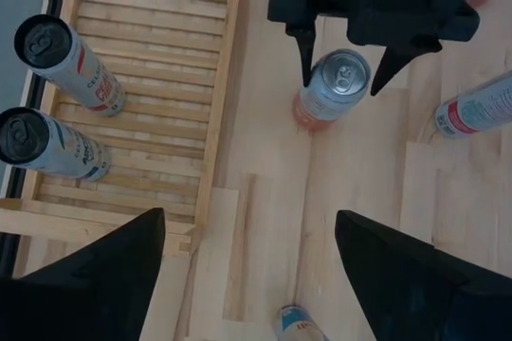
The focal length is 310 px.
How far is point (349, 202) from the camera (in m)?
0.43
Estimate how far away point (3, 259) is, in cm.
40.6
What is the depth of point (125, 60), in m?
0.45
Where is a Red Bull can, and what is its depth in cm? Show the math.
Location: (495, 104)
Edges: (480, 86), (499, 125)
Apparent span = sqrt((499 - 480)^2 + (125 - 86)^2) = 43 px
True span: about 5.2 cm
Depth = focal length * true span / apparent span = 310 * 5.2 / 43 = 37.5 cm
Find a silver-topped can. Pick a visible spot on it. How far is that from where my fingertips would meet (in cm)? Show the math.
Where the fingertips would meet: at (259, 227), depth: about 11.0 cm
Silver-topped can: at (335, 91), depth: about 32.7 cm
Ahead = object depth - fingertip depth = 32.7 - 11.0 = 21.7 cm
Right of the fingertips: about 10.1 cm
Down from the fingertips: about -10.7 cm
Distance = sqrt(ahead^2 + right^2 + down^2) = sqrt(21.7^2 + 10.1^2 + (-10.7)^2) = 26.2 cm
